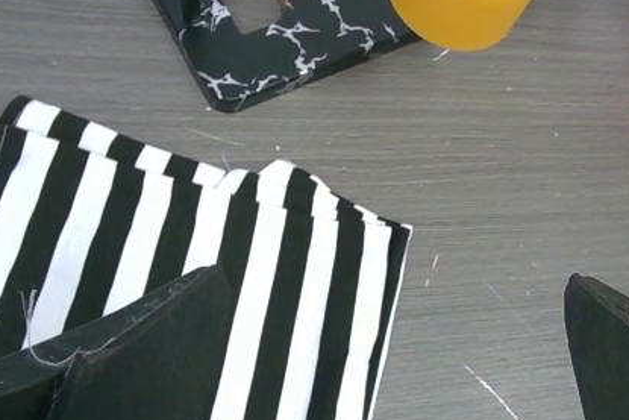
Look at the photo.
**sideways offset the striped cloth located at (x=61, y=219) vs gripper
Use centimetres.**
21 left

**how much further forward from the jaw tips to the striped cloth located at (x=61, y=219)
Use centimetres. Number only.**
15

